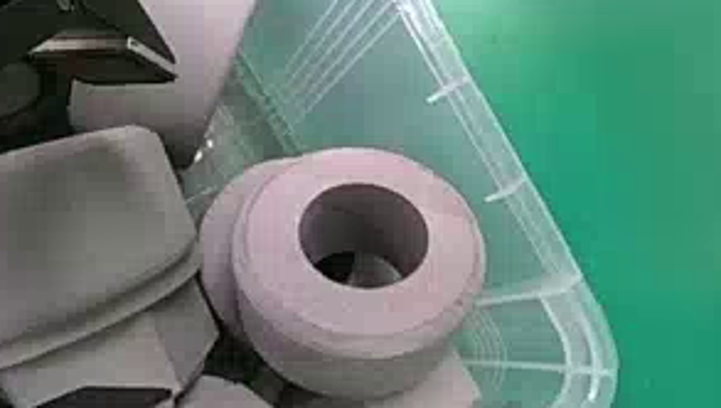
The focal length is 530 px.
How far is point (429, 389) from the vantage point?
23.0 centimetres

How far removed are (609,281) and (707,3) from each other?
39.9cm

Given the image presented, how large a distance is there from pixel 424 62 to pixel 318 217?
7.7 cm

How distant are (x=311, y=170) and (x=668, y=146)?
1.440 ft

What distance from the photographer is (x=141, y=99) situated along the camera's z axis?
0.695ft

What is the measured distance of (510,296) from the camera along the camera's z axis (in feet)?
0.78

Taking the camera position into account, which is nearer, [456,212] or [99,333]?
[99,333]

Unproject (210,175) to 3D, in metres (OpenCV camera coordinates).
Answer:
(-0.084, -0.016, 0.313)

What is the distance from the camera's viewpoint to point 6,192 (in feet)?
0.55

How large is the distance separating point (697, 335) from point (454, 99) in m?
0.40

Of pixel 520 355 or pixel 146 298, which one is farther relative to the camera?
pixel 520 355

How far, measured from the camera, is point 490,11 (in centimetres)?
45.6

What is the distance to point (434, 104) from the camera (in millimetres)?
220

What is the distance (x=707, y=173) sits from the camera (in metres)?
0.52

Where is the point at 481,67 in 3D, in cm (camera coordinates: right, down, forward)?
(10.0, -11.2, 43.5)

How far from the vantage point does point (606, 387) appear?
0.21 meters
